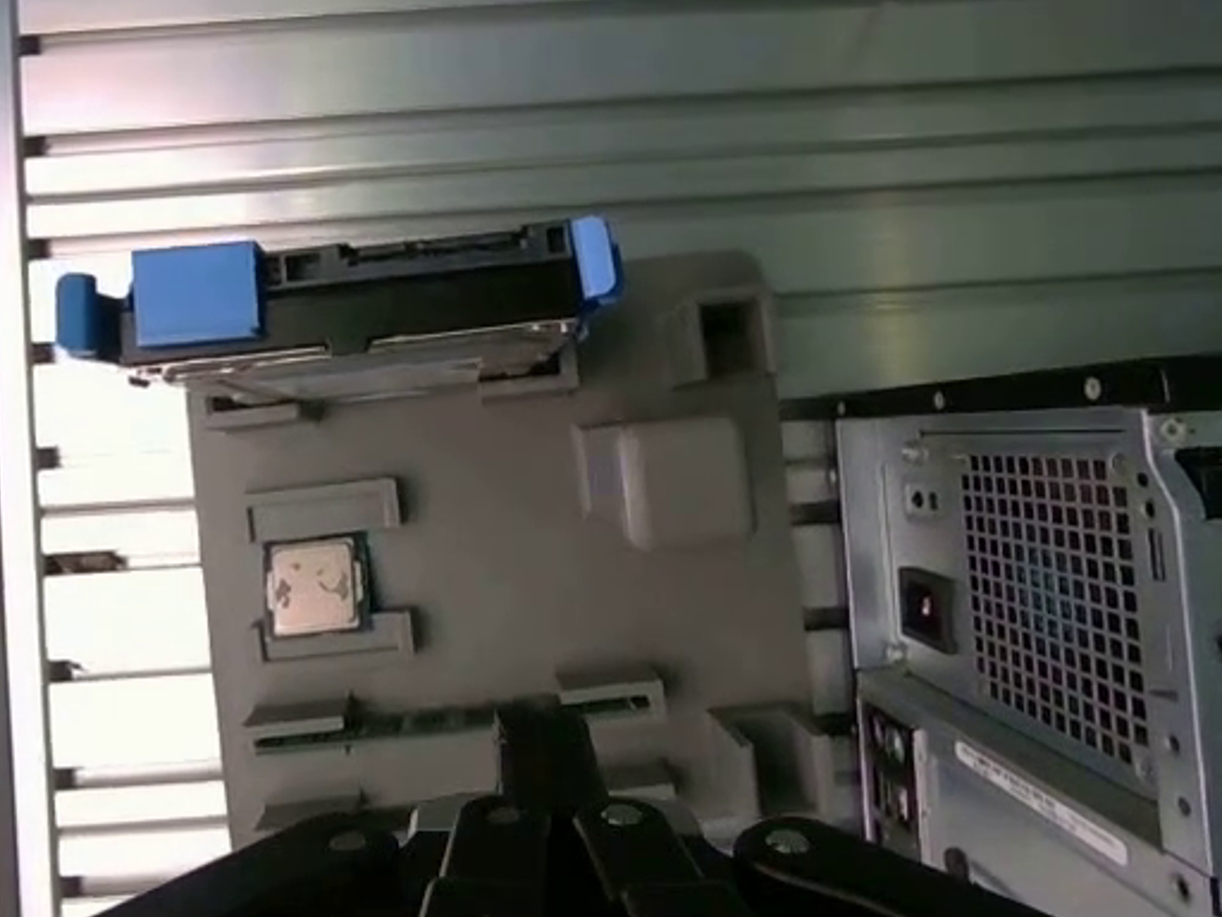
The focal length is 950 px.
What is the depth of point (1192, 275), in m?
0.362
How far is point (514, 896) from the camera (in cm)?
9.1
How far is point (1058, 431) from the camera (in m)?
0.241
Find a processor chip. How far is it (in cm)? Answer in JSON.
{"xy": [313, 583], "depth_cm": 33.5}
